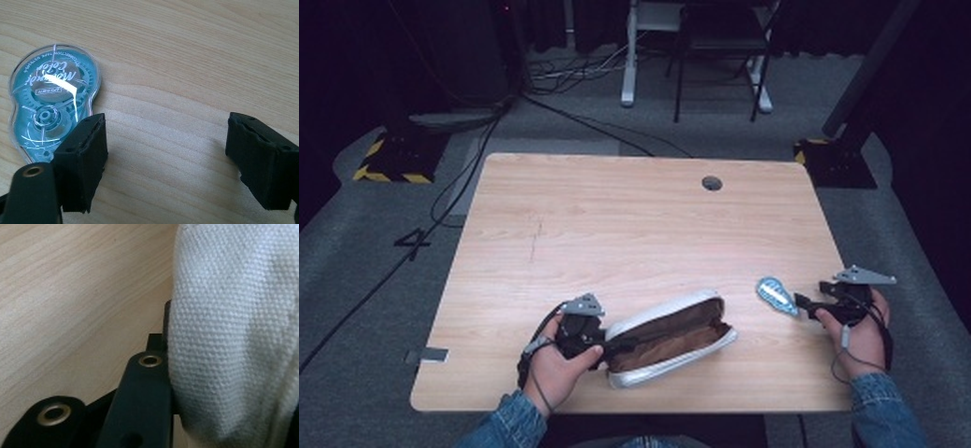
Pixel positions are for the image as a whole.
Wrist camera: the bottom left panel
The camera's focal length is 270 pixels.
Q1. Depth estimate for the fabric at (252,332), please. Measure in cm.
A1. 6.3 centimetres

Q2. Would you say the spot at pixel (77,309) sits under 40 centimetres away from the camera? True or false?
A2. True

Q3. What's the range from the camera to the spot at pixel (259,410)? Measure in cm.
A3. 6.5 centimetres

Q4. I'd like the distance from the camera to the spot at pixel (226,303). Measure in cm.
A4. 6.3 centimetres

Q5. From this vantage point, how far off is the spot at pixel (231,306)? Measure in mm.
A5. 63 millimetres

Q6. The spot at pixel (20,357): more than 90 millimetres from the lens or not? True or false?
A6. True

